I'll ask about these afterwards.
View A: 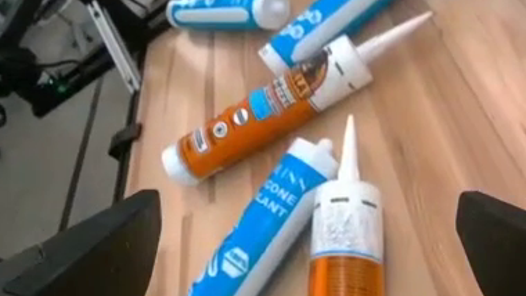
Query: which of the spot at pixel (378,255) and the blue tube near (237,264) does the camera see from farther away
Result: the blue tube near (237,264)
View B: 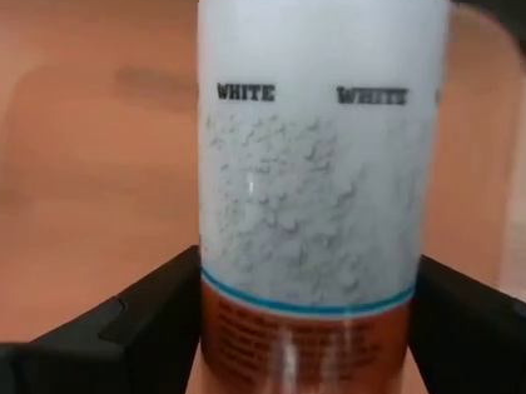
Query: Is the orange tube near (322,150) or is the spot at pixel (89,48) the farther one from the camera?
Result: the spot at pixel (89,48)
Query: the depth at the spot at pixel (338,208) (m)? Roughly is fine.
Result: 0.07m
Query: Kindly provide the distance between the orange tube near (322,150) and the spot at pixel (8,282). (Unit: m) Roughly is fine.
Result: 0.16m
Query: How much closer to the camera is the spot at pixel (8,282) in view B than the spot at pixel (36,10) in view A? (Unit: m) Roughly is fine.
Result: 0.61m
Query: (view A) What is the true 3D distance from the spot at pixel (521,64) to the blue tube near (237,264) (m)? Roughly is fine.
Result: 0.26m
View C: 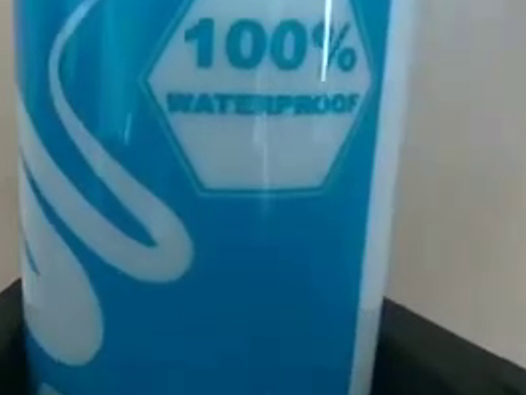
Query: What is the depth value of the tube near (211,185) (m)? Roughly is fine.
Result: 0.07m
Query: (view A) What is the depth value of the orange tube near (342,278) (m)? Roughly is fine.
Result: 0.27m
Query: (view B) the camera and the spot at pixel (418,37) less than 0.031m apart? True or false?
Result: false
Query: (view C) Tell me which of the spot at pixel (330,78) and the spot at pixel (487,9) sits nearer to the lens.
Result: the spot at pixel (330,78)
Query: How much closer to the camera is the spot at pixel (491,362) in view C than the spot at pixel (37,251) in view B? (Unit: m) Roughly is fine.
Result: 0.09m
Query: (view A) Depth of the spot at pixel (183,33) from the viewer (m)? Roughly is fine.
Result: 0.68m
